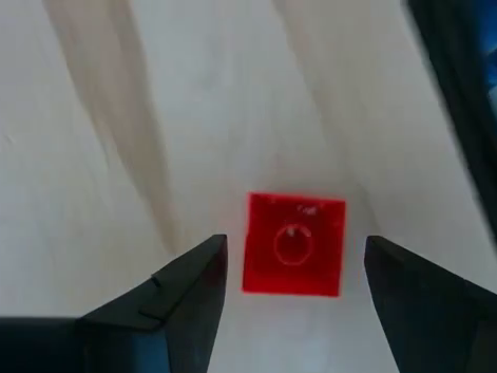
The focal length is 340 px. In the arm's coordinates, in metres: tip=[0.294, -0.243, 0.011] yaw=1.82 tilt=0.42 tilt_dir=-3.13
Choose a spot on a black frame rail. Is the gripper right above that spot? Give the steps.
Black frame rail: at (470, 126)
Going straight down, the gripper lands at: (301, 252)
Error right in the picture ≈ 0.078 m
Error up in the picture ≈ 0.049 m
Picture right, in the arm's axes = (cos(yaw), sin(yaw)) = (cos(1.82), sin(1.82)) = (-0.247, 0.969)
Picture up, in the arm's axes = (-sin(yaw), cos(yaw)) = (-0.969, -0.247)
Move = error right × picture right + error up × picture up = 0.078 × (-0.247, 0.969) + 0.049 × (-0.969, -0.247) = (-0.067, 0.063) m
Goal = tip + move = (0.294, -0.243) + (-0.067, 0.063) = (0.227, -0.180) m
Distance to move = √((-0.067)² + 0.063²) = 0.092 m
Lined up (within 0.02 m)? 0.092 ≥ 0.02, so no
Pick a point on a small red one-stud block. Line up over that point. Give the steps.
Small red one-stud block: at (293, 243)
Going straight down, the gripper lands at: (301, 252)
Error right in the picture ≈ -0.002 m
Error up in the picture ≈ 0.004 m
Picture right, in the arm's axes = (cos(yaw), sin(yaw)) = (cos(1.82), sin(1.82)) = (-0.247, 0.969)
Picture up, in the arm's axes = (-sin(yaw), cos(yaw)) = (-0.969, -0.247)
Move = error right × picture right + error up × picture up = -0.002 × (-0.247, 0.969) + 0.004 × (-0.969, -0.247) = (-0.003, -0.003) m
Goal = tip + move = (0.294, -0.243) + (-0.003, -0.003) = (0.291, -0.246) m
Distance to move = √((-0.003)² + (-0.003)²) = 0.004 m
Lined up to begin with (within 0.02 m)? 0.004 < 0.02, so yes
